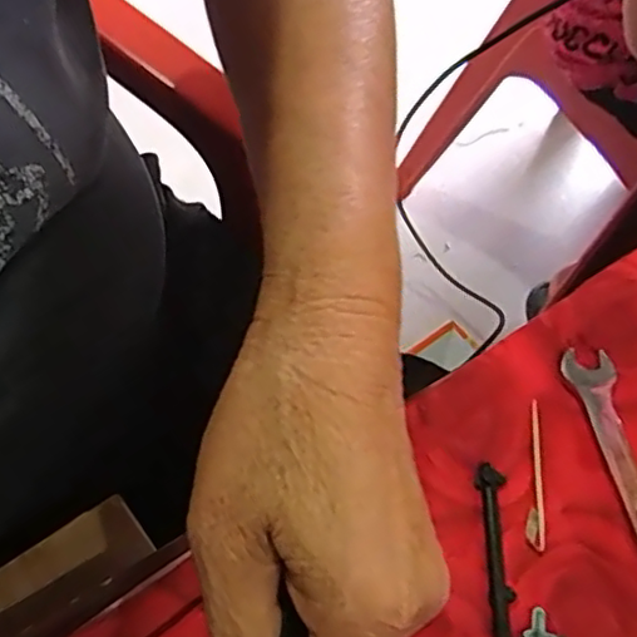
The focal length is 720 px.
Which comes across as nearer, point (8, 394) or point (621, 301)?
point (8, 394)

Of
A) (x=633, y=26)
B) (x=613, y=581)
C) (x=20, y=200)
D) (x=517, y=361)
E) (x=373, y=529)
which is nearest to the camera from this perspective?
(x=373, y=529)

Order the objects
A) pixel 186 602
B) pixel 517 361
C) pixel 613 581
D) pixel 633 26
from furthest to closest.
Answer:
pixel 633 26
pixel 517 361
pixel 613 581
pixel 186 602

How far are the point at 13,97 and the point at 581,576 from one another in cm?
26.3

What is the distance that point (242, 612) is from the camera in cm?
19.6

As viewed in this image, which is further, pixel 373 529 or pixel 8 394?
pixel 8 394

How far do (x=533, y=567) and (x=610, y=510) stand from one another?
4.2 centimetres

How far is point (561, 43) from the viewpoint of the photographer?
651mm

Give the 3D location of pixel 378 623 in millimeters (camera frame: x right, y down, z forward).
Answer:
(15, 79, 184)

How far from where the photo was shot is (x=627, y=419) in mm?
318

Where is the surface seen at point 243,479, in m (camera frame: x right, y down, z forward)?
(-0.021, 0.045, 0.195)

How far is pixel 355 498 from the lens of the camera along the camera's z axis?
0.638ft

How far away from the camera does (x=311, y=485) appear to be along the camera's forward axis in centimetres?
19.2

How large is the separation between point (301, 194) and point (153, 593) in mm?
150

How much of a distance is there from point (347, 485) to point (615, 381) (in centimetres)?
17.6

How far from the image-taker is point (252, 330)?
0.699ft

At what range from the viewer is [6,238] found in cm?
21.9

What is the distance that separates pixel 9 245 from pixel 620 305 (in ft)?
0.861

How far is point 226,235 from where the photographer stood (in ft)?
1.437

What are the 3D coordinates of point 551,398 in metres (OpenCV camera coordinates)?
(0.098, 0.035, 0.320)

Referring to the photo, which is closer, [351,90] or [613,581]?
[351,90]

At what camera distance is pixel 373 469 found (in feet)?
0.656
